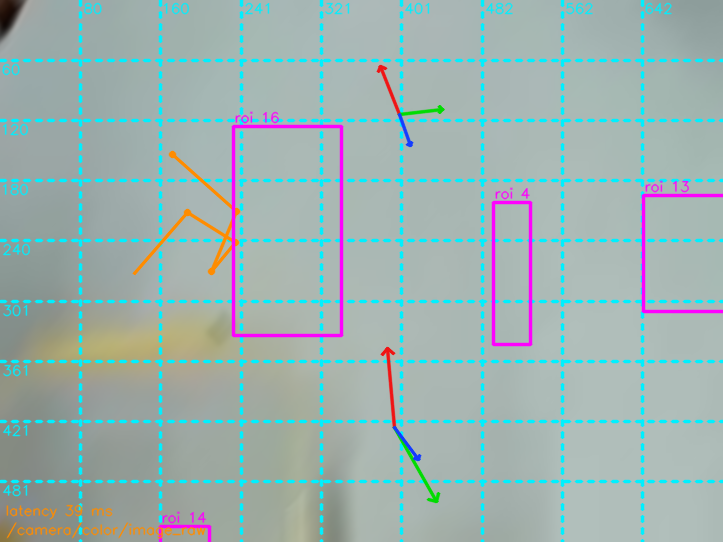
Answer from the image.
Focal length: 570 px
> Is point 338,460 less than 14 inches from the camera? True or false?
true
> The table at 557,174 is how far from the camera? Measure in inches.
10.1 inches
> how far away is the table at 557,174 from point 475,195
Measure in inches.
1.7 inches
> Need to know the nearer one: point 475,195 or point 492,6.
point 475,195
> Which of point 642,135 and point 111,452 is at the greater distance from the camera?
point 642,135
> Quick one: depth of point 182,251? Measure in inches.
9.8 inches
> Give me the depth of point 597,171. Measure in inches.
10.2 inches
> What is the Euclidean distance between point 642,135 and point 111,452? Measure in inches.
11.7 inches
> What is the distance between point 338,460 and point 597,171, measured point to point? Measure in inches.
7.2 inches
